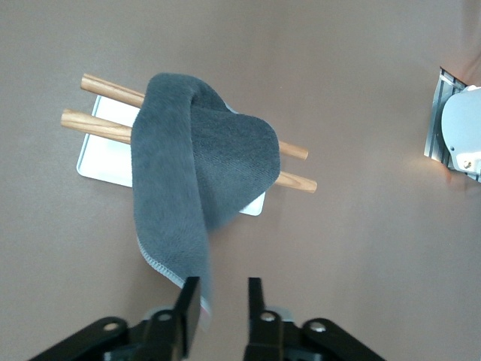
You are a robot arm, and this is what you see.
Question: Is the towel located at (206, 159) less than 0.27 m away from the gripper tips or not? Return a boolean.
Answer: true

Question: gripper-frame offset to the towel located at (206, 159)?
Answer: left: 0.020 m / up: 0.075 m / forward: 0.087 m

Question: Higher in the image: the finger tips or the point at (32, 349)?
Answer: the finger tips

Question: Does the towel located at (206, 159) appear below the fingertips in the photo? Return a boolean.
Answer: false

